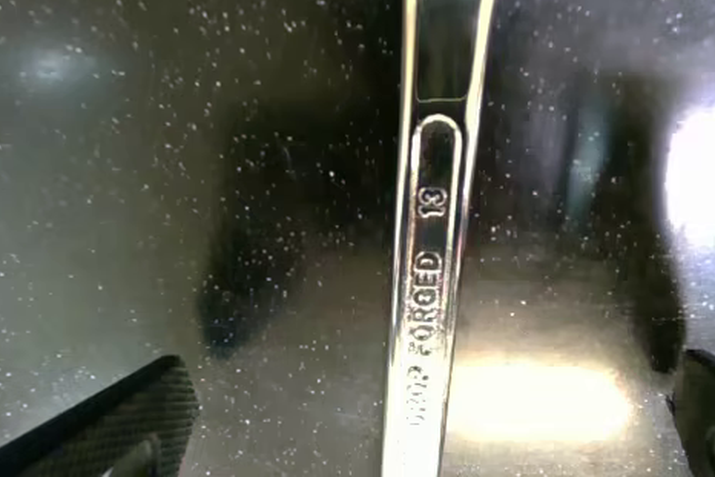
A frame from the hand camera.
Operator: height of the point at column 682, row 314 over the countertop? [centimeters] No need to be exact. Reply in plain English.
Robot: It's 0 centimeters up.
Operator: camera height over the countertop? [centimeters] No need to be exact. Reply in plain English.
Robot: The camera is at 8 centimeters.
